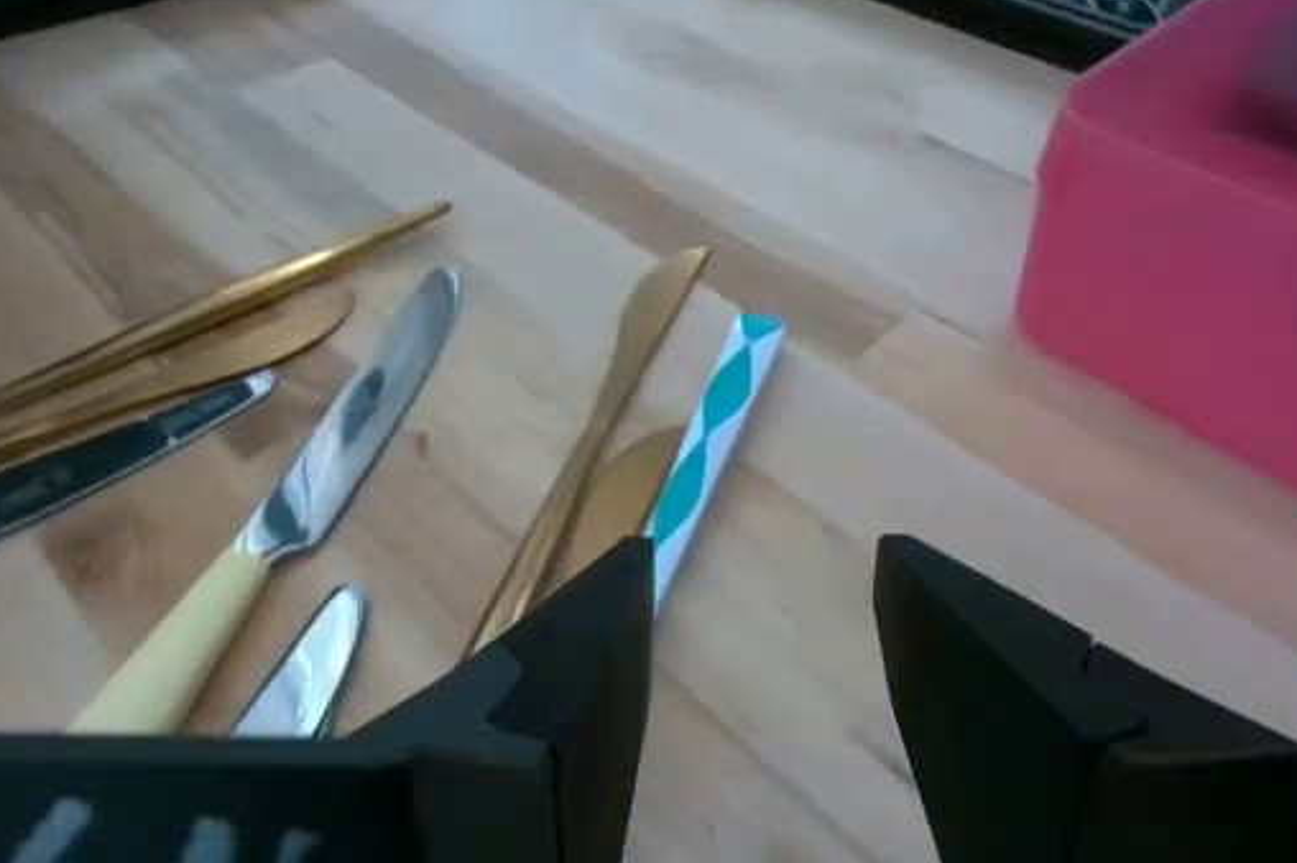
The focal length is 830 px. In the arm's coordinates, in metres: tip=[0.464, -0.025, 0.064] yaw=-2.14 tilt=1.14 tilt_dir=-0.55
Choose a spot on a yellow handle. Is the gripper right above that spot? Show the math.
Yellow handle: at (190, 637)
Going straight down, the gripper lands at: (753, 775)
Gap right in the picture ≈ -0.113 m
Gap up in the picture ≈ 0.023 m
Picture right, in the arm's axes = (cos(yaw), sin(yaw)) = (cos(-2.14), sin(-2.14)) = (-0.539, -0.842)
Picture up, in the arm's axes = (-sin(yaw), cos(yaw)) = (0.842, -0.539)
Move = gap right × picture right + gap up × picture up = -0.113 × (-0.539, -0.842) + 0.023 × (0.842, -0.539) = (0.080, 0.083) m
New position = tip + move = (0.464, -0.025) + (0.080, 0.083) = (0.544, 0.058) m
Distance to move = √(0.080² + 0.083²) = 0.115 m
Lined up (within 0.02 m)? 0.115 ≥ 0.02, so no
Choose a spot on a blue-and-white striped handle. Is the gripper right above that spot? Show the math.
Blue-and-white striped handle: at (705, 455)
Going straight down, the gripper lands at: (753, 775)
Gap right in the picture ≈ -0.009 m
Gap up in the picture ≈ 0.069 m
Picture right, in the arm's axes = (cos(yaw), sin(yaw)) = (cos(-2.14), sin(-2.14)) = (-0.539, -0.842)
Picture up, in the arm's axes = (-sin(yaw), cos(yaw)) = (0.842, -0.539)
Move = gap right × picture right + gap up × picture up = -0.009 × (-0.539, -0.842) + 0.069 × (0.842, -0.539) = (0.063, -0.030) m
New position = tip + move = (0.464, -0.025) + (0.063, -0.030) = (0.527, -0.055) m
Distance to move = √(0.063² + (-0.030)²) = 0.070 m
Lined up (within 0.02 m)? 0.070 ≥ 0.02, so no
